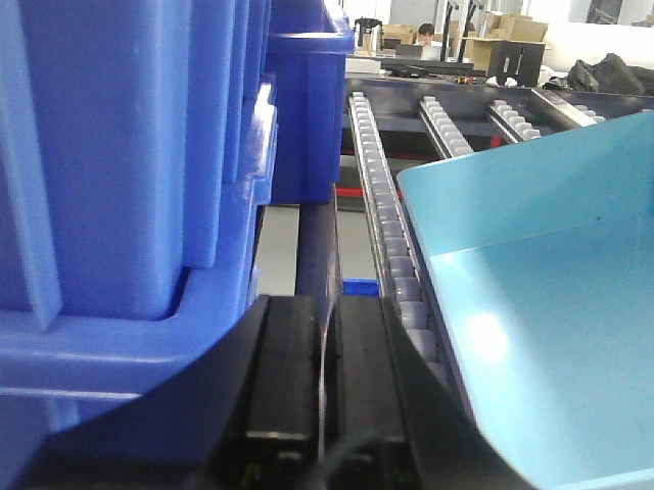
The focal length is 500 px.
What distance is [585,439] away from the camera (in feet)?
1.018

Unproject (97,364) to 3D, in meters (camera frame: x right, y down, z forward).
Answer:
(-0.071, 0.047, 0.164)

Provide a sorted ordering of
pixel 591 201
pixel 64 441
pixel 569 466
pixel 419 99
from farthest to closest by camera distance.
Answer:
pixel 419 99
pixel 591 201
pixel 569 466
pixel 64 441

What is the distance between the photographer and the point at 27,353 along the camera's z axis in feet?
0.529

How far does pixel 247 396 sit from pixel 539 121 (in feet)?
3.561

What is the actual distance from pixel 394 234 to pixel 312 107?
0.542ft

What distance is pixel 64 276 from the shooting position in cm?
17.4

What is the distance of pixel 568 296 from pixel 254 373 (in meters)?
0.406

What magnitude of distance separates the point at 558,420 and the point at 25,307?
0.313 metres

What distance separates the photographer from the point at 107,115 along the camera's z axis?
15.2 cm

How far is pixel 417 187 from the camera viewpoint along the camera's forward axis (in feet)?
1.530

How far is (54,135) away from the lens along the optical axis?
6.18 inches

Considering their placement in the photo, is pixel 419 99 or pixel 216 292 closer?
pixel 216 292

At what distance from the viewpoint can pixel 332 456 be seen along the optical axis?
0.234 feet

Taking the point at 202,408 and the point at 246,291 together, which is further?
the point at 246,291

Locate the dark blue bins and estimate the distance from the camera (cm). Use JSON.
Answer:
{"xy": [123, 162], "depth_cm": 16.0}

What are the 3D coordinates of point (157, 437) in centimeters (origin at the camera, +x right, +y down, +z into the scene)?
(-1.9, 2.6, 6.1)

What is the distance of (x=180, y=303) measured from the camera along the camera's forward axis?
193 mm
